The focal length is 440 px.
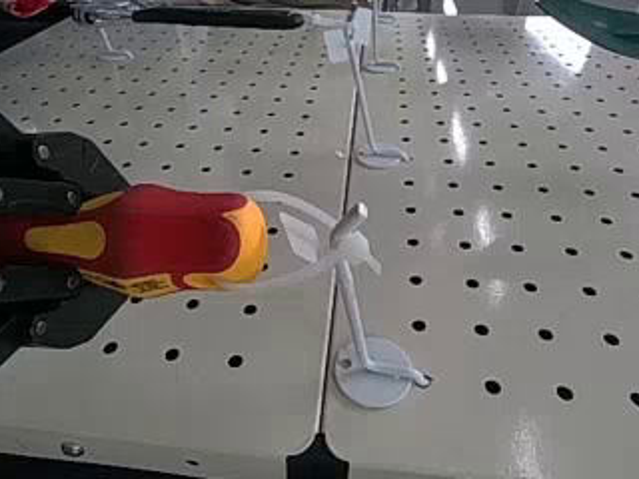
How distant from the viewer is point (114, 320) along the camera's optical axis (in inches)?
8.08

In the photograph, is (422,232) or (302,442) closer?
(302,442)

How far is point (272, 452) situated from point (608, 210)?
0.788 ft

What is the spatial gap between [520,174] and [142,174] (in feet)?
0.846

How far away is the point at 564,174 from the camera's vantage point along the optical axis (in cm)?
29.4

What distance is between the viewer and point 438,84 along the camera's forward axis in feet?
1.339

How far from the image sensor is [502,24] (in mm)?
552

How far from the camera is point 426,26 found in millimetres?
547

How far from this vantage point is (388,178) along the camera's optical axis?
11.53 inches

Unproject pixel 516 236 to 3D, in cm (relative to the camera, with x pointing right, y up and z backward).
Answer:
(11.2, 0.2, -24.7)

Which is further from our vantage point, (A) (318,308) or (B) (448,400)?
(A) (318,308)

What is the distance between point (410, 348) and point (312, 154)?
0.170 m

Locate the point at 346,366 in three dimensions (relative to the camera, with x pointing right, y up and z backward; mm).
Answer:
(12, -55, -189)

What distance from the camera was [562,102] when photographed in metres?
0.378

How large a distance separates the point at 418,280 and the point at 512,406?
0.075 m

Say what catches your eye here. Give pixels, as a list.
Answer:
- red-and-yellow screwdriver [188,236]

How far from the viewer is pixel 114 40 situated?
0.505m

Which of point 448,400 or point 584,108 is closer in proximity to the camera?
point 448,400
